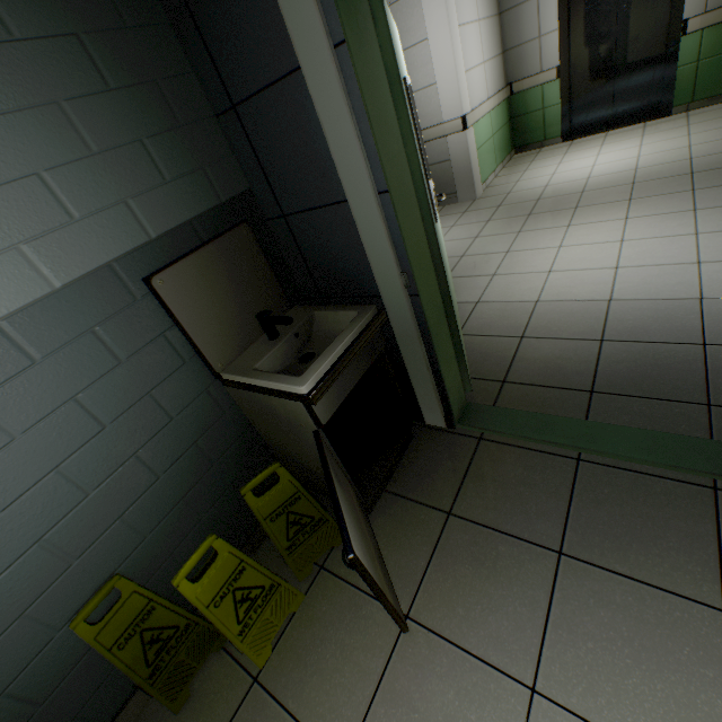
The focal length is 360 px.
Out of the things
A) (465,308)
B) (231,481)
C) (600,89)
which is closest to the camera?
(231,481)

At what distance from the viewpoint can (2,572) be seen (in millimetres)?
1219

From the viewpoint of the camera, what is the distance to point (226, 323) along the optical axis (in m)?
1.78

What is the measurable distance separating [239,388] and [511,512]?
1.43 metres

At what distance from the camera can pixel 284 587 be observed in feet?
5.49

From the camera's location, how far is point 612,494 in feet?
5.41

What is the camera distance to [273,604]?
1628mm

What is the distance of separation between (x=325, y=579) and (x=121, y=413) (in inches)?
48.2

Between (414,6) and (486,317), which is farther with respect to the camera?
(414,6)

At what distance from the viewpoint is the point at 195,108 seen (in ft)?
5.25

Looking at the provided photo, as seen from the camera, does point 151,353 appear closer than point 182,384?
Yes

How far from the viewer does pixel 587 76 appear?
5.86 meters

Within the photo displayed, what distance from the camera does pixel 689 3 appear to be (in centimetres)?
485

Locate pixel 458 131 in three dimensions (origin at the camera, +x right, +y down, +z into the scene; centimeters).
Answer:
(139, -326, 512)

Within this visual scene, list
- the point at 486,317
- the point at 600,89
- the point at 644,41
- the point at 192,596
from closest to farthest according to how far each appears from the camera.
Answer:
1. the point at 192,596
2. the point at 486,317
3. the point at 644,41
4. the point at 600,89

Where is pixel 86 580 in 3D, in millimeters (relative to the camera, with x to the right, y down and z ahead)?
(-1077, 860, 1415)

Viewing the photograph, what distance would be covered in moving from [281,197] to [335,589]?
6.32ft

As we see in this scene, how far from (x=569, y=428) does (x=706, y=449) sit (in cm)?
54

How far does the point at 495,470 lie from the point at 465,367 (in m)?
0.66

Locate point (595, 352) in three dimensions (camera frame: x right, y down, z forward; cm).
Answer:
(152, -6, 235)

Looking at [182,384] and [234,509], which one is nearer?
[182,384]

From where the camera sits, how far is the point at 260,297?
192cm

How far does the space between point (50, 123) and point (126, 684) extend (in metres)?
2.23
